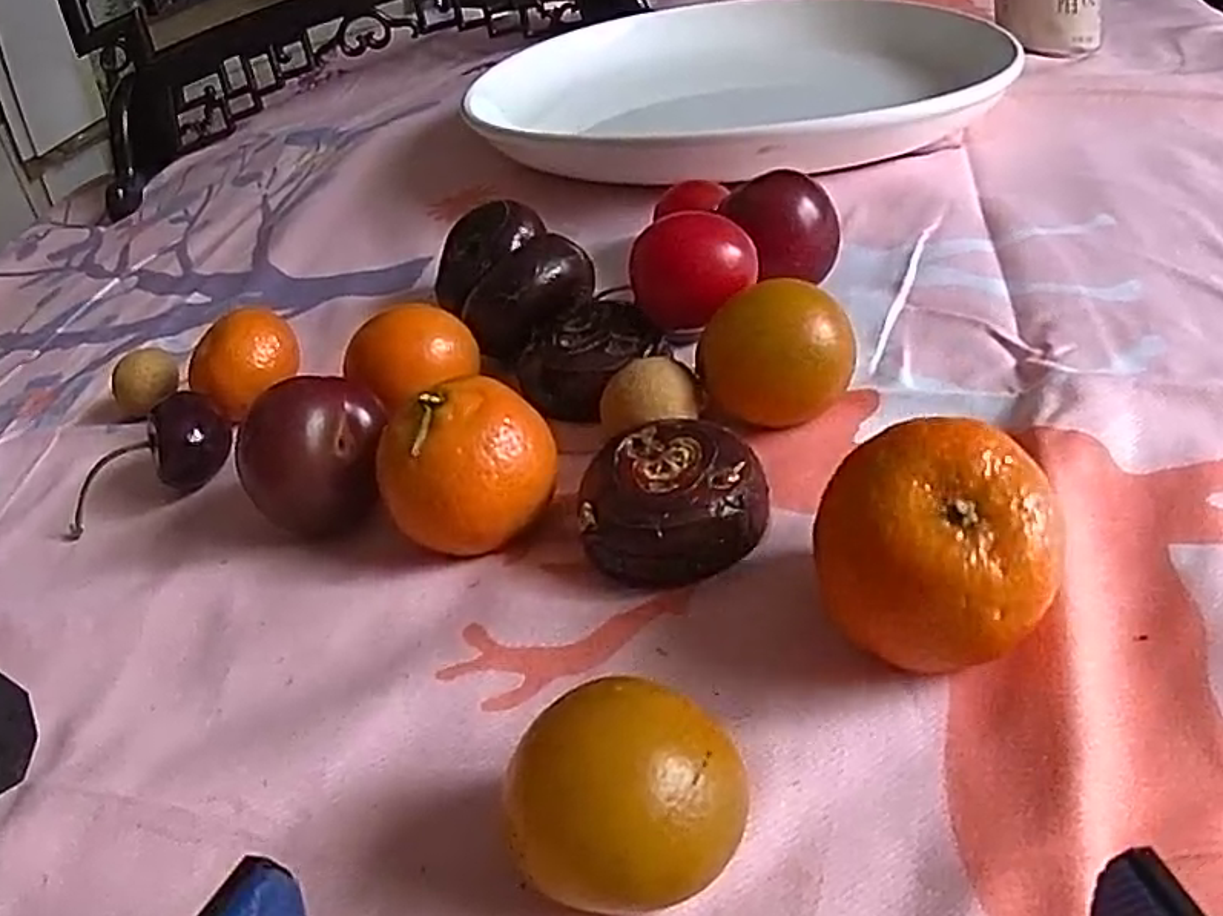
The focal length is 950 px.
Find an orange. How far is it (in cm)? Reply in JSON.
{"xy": [933, 536], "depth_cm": 15.7}
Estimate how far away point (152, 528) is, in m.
0.24
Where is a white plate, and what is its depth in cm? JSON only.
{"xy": [729, 85], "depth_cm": 43.9}
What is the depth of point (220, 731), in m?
0.18
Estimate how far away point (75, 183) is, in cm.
126.4
